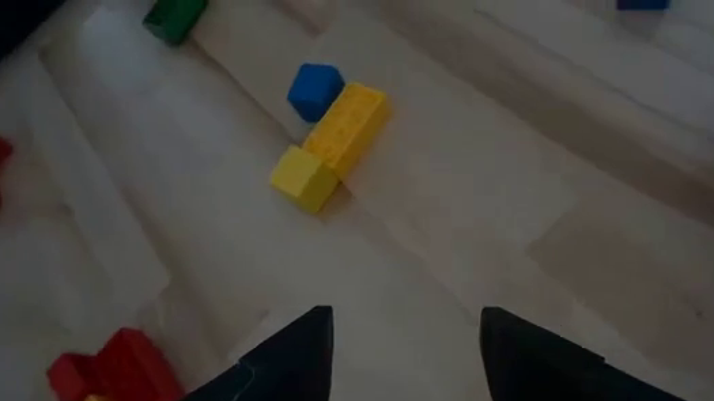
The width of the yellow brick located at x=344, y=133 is 3.6 centimetres.
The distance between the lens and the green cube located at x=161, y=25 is 39.9 centimetres.
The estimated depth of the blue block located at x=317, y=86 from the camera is 30.5 centimetres.
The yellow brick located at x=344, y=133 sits 29.4 centimetres from the camera.
